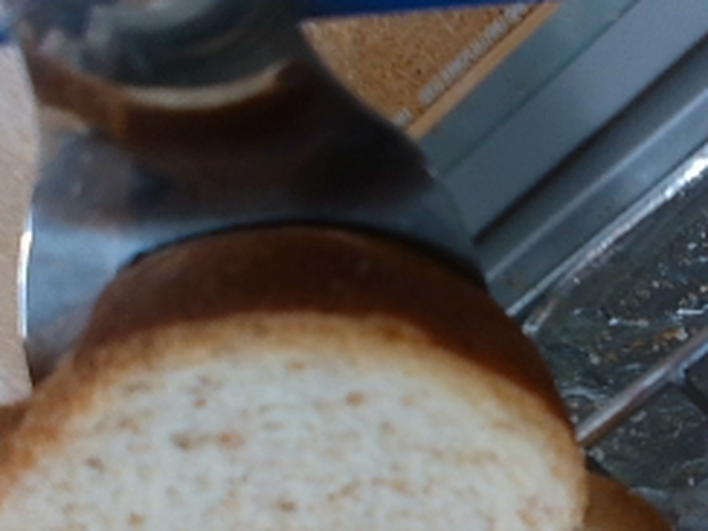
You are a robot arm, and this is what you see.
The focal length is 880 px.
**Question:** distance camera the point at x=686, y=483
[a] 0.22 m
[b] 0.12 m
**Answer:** a

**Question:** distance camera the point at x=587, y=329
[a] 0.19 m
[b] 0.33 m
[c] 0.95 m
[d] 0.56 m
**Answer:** a

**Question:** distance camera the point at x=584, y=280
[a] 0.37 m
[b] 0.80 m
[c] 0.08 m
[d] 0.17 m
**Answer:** d

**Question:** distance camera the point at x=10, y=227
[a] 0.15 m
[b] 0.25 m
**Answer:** b

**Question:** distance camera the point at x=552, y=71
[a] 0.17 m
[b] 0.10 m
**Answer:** a

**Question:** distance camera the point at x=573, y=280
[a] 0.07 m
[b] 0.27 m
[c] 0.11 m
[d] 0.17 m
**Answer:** d

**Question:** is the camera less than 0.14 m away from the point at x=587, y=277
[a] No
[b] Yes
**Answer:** a

